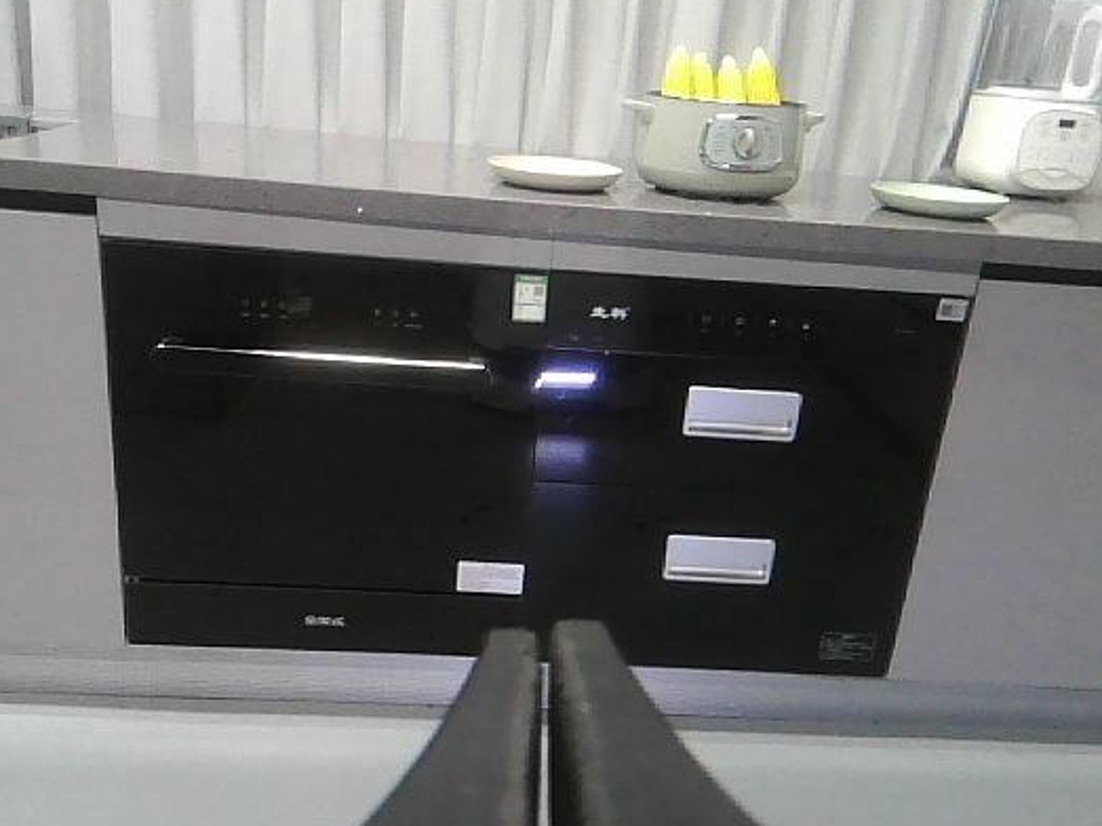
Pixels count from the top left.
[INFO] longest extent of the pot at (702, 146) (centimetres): 23
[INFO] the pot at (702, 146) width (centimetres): 13
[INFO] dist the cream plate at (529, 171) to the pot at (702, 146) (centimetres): 24
